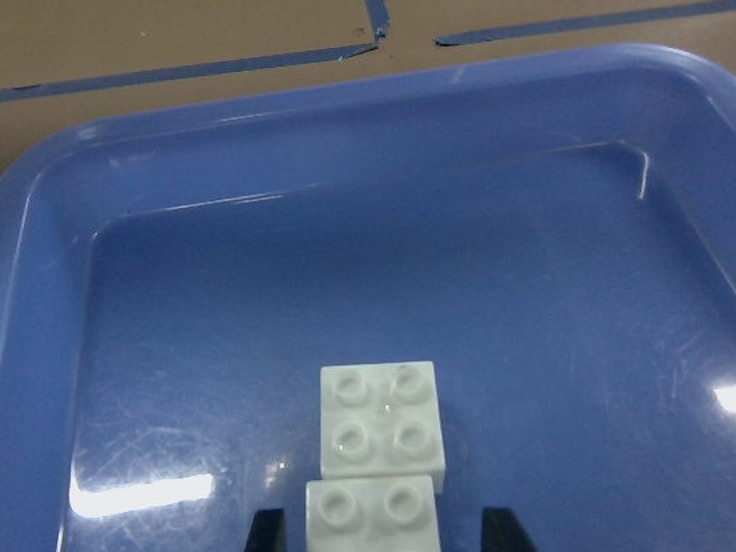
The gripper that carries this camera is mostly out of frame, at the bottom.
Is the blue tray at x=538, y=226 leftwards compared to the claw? no
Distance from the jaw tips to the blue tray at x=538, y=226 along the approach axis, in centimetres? Close to 8cm.
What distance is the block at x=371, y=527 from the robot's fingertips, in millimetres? I'd put it at 13mm.
